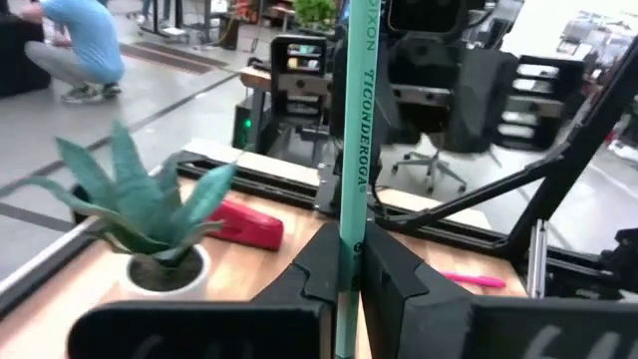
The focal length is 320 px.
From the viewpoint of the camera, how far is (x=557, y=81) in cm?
19.1

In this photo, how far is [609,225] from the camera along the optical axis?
2.96 meters

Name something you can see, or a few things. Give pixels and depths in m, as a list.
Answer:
- teal pencil (354, 130): 0.084 m

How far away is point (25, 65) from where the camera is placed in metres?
2.83

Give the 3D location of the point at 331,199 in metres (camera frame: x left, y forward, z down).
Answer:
(-0.021, 0.678, 0.037)

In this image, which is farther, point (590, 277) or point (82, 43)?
point (82, 43)

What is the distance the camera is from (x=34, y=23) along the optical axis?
2825 mm

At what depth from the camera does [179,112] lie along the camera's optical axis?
3.25 m

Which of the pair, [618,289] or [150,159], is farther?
[150,159]

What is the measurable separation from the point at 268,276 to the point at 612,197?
15.031ft

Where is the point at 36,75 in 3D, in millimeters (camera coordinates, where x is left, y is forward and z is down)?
(2628, 2946, -986)

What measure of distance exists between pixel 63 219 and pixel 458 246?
6.397ft

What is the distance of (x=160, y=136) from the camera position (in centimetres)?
273.2

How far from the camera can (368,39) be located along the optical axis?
0.08 m

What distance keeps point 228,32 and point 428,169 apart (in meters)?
3.97

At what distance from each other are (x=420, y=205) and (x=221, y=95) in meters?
3.69

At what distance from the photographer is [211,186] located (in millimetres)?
366

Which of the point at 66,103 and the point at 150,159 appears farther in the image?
the point at 66,103
